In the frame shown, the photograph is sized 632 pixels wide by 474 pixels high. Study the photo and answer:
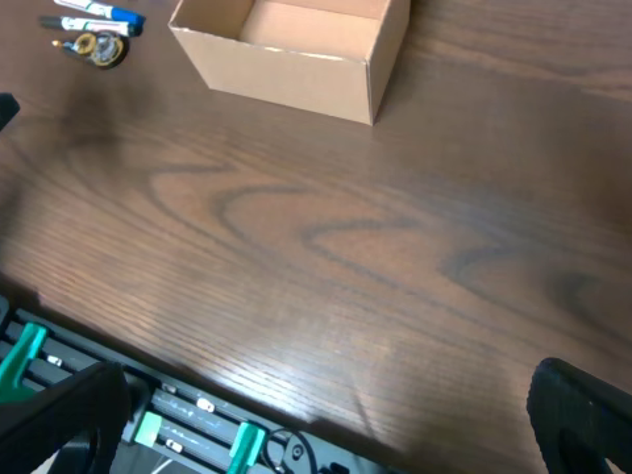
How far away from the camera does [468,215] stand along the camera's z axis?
395 mm

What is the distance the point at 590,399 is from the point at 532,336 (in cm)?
32.1

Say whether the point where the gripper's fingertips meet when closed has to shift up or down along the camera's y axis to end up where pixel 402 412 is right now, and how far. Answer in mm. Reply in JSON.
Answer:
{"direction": "down", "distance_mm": 113}

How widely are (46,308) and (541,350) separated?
0.471 meters

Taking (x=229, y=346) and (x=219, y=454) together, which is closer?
(x=219, y=454)

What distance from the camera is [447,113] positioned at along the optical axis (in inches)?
16.83

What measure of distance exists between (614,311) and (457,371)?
0.141 m

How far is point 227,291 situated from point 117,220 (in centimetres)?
14.8

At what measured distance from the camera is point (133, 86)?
0.500 meters

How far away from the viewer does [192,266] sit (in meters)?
0.424

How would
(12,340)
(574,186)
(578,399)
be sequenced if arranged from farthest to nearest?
1. (12,340)
2. (574,186)
3. (578,399)

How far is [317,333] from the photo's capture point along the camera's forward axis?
0.386 metres

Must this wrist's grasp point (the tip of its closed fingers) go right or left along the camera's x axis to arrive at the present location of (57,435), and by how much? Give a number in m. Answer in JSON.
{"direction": "left", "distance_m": 0.047}

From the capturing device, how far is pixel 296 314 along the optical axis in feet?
1.294

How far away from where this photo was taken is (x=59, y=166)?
1.590 ft

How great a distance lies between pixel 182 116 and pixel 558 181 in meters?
0.393

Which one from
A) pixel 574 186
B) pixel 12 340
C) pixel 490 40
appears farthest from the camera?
pixel 490 40

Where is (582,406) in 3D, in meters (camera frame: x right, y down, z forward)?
(0.047, 0.030, 0.074)

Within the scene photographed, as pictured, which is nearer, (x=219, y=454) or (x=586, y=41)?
(x=219, y=454)

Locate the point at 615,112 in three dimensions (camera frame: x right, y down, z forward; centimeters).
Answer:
(28.8, -12.0, 40.0)

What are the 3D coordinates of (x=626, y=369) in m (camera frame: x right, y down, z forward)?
(0.252, 0.107, 0.339)

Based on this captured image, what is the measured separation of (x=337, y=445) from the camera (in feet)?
1.121

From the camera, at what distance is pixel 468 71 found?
437 millimetres

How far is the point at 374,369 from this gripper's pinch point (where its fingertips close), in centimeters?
29.1

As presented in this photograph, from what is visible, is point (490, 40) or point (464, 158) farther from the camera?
point (490, 40)

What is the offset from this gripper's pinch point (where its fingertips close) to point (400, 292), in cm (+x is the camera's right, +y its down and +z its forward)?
(7.5, 1.6, 29.0)

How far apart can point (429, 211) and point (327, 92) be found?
5.83 inches
